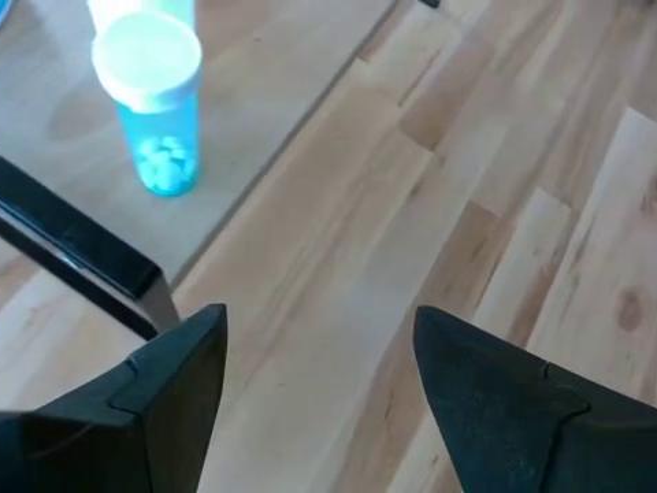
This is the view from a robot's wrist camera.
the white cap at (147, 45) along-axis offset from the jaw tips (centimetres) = 2.4
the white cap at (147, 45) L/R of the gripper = left
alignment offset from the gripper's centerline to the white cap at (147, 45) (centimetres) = 4.6 left and 6.6 up
